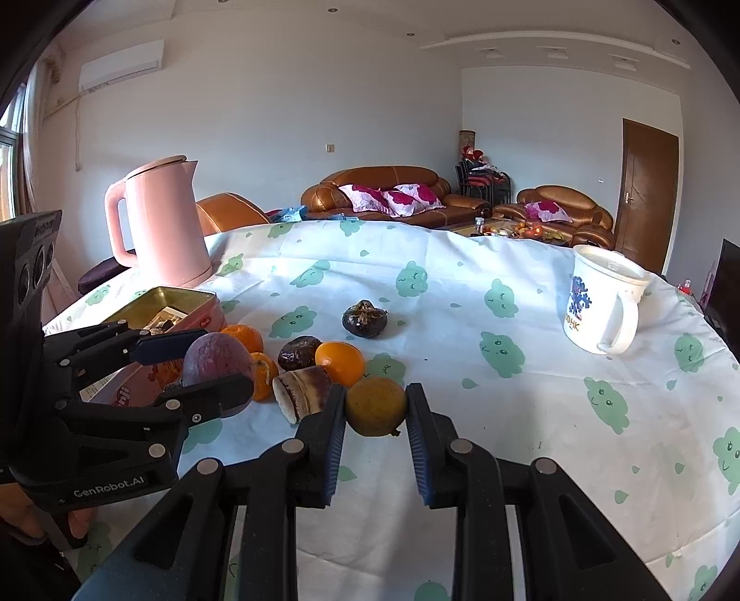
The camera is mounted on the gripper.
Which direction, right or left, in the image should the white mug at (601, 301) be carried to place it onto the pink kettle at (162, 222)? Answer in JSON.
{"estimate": "left"}
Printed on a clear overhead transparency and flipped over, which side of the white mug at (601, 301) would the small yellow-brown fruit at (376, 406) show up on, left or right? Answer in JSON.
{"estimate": "right"}
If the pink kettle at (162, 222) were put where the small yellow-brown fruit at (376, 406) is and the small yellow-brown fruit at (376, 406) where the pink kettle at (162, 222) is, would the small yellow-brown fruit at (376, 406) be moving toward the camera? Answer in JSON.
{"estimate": "no"}
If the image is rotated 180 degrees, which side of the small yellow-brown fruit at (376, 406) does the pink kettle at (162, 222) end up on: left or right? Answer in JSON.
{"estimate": "right"}
